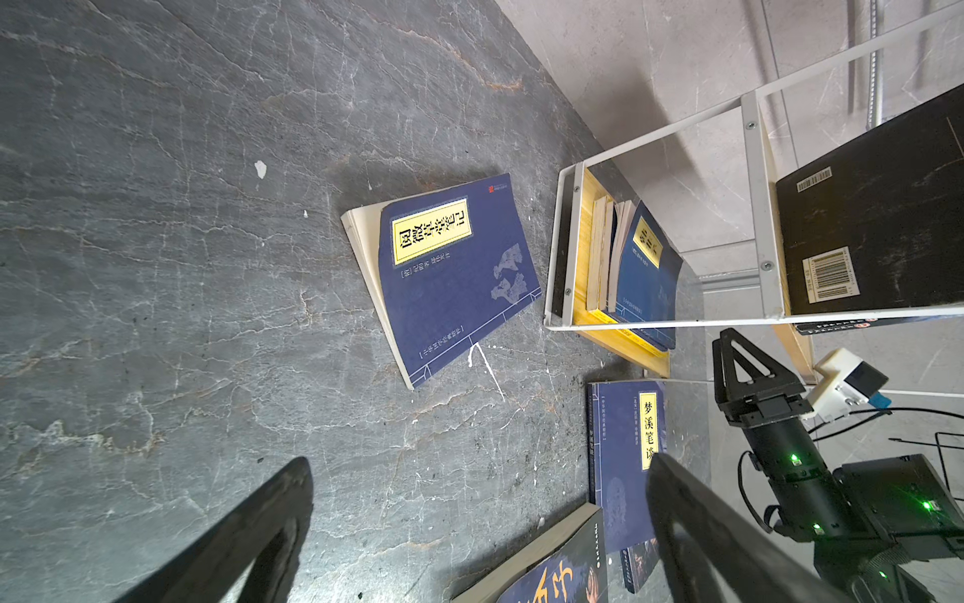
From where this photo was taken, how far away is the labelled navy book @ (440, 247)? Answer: Looks like 28.0 cm.
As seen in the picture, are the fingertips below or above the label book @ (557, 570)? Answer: In the picture, the fingertips are above the label book @ (557, 570).
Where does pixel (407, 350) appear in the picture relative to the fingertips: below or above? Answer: Pixel (407, 350) appears above the fingertips in the picture.
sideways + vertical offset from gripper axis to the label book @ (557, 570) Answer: You'd move 7.5 cm to the right and 28.6 cm down.
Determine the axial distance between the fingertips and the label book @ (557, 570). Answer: I'd say 11.3 cm.
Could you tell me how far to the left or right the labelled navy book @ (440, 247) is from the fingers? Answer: 3.1 cm to the left, roughly.
